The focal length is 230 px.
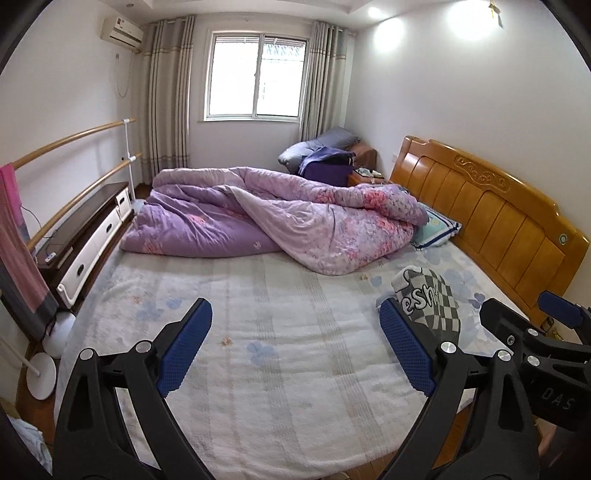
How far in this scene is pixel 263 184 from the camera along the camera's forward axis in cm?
142.3

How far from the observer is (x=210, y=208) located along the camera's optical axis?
1.153m

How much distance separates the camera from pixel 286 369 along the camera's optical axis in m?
0.584

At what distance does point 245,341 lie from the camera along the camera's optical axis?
0.650 meters

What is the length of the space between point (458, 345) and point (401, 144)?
1911 millimetres

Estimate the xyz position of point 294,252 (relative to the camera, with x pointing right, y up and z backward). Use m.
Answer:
(-0.012, -0.065, -1.010)

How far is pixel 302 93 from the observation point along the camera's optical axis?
8.935ft

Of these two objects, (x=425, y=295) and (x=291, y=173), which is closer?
(x=425, y=295)

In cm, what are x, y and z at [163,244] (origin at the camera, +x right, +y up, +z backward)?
(-60.4, -2.9, -89.6)

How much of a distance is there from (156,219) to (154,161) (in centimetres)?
230.9

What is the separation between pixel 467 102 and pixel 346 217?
1.324 m

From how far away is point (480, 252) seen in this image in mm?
1057

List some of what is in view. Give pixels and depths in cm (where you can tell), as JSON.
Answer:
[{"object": "low cabinet", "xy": [85, 236]}, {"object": "bed", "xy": [259, 332], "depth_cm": 68.5}, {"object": "rumpled purple floral quilt", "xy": [281, 218], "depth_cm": 104.3}, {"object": "folded grey-and-white checked sweater", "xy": [430, 301], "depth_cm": 61.6}]

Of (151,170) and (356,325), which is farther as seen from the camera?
(151,170)

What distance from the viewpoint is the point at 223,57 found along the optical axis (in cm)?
226.5

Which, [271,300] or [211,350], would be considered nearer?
[211,350]

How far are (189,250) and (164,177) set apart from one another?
2.422ft

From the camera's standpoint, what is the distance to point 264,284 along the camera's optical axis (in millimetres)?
874
